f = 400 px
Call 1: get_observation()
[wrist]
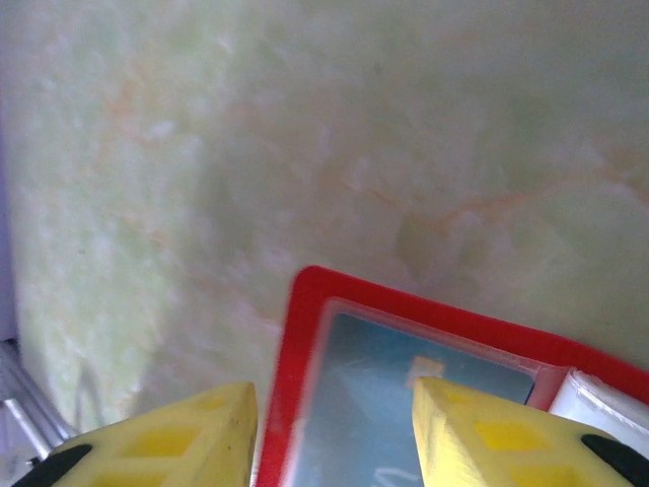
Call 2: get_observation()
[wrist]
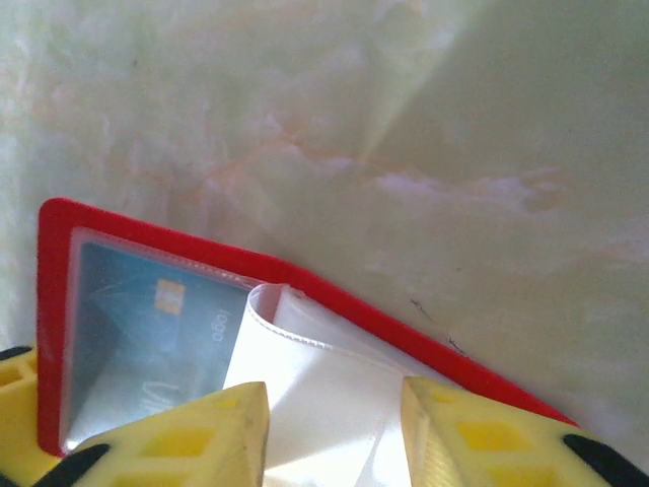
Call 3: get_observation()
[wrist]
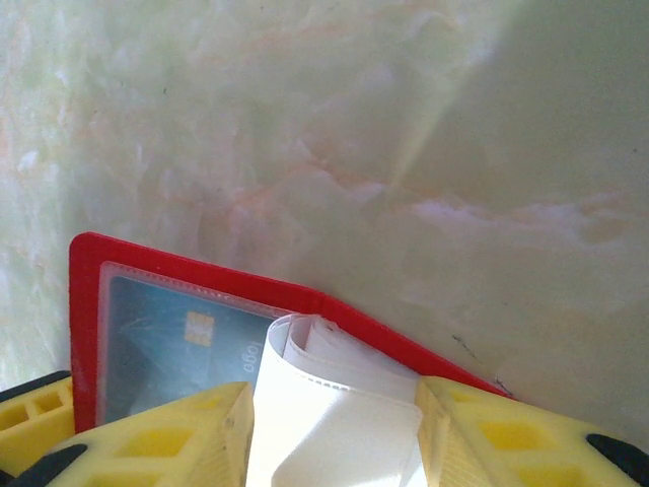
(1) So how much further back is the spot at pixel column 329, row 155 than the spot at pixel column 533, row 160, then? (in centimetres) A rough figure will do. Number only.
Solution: 3
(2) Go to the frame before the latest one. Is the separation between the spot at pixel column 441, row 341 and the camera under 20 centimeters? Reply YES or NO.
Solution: YES
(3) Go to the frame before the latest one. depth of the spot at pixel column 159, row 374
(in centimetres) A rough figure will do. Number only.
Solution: 13
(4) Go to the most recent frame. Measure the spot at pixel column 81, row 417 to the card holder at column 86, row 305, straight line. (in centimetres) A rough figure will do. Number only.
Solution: 5
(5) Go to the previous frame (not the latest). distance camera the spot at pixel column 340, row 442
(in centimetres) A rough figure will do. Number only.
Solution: 10
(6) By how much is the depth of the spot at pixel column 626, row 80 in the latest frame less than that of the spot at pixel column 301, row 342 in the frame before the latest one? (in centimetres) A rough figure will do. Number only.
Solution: 3
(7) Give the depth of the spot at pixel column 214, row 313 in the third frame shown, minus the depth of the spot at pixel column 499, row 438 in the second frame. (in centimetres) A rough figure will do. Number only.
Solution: 5
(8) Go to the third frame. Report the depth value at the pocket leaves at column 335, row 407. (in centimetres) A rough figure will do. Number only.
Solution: 9
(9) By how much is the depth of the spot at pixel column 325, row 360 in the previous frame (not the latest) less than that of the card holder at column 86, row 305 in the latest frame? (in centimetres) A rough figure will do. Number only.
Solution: 3
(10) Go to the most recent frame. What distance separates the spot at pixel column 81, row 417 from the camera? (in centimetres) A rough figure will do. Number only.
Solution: 14
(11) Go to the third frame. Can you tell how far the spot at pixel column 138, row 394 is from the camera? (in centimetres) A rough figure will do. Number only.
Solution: 13
